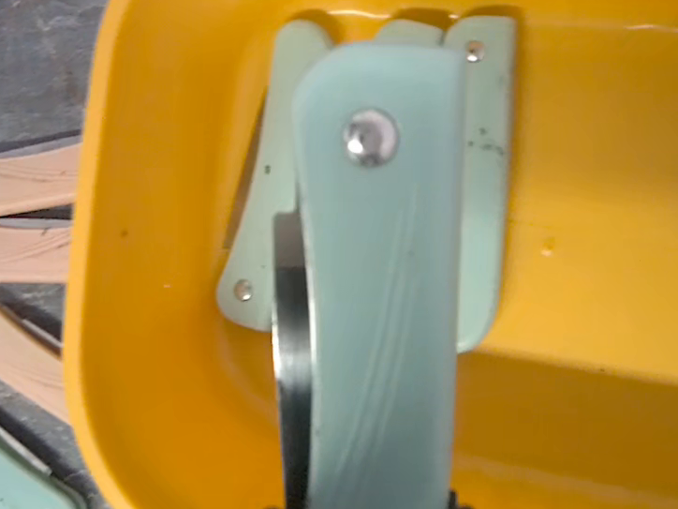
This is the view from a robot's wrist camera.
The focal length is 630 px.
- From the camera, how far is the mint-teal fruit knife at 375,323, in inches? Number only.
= 3.3
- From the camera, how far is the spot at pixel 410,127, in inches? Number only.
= 3.2
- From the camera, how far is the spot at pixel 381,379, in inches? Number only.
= 3.3
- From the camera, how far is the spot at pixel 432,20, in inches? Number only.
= 7.8
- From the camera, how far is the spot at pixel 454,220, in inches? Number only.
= 3.2
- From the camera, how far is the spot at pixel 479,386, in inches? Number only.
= 7.9
